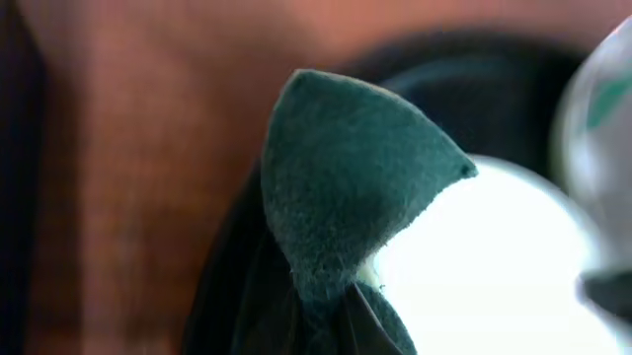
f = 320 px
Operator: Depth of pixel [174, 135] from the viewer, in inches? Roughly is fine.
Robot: I'd estimate 5 in.
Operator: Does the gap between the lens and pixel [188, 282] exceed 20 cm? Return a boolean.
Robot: false
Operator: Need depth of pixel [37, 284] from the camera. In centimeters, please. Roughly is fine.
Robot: 11 cm, roughly.
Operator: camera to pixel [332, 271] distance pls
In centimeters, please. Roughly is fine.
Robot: Around 8 cm.
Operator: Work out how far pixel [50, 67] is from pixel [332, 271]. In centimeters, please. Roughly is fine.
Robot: approx 14 cm
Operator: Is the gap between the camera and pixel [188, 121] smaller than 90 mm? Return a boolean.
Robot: false
